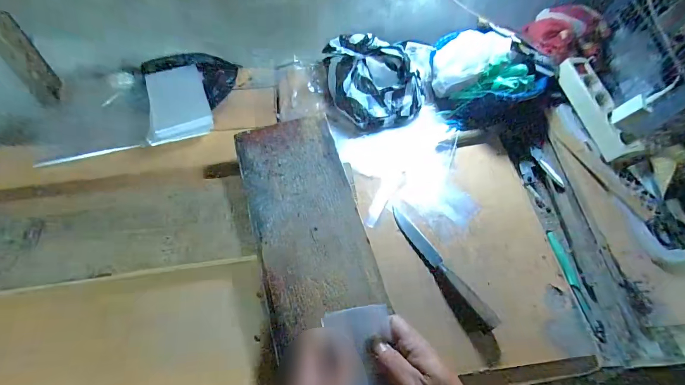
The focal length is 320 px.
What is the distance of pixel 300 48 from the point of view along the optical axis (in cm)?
75.0

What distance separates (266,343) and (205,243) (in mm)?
202

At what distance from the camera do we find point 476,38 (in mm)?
611

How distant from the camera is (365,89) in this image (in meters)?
0.67

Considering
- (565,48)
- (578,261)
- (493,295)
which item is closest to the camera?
(493,295)

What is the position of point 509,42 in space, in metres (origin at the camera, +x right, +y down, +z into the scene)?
(0.309, -0.277, 0.596)

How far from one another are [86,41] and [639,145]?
117.9 centimetres

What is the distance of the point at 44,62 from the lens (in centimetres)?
71.2

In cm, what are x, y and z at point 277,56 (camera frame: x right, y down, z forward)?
(-15.5, -32.6, 77.1)

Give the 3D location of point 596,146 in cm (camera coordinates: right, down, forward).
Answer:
(49.3, -9.0, 62.5)

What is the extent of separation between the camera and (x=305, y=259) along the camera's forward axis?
510mm

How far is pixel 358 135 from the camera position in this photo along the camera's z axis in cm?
67.2

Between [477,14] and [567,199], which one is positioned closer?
[567,199]

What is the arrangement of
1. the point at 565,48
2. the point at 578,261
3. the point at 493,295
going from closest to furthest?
the point at 493,295 → the point at 578,261 → the point at 565,48

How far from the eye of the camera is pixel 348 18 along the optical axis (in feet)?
2.31

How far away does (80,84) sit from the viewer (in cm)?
75.8

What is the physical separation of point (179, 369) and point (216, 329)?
0.08 metres

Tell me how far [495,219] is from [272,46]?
621 millimetres

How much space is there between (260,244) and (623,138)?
26.80 inches

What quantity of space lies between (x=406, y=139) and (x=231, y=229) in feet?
1.28

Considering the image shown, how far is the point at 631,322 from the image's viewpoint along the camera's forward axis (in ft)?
1.69

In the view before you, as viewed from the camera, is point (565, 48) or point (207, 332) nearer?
point (207, 332)
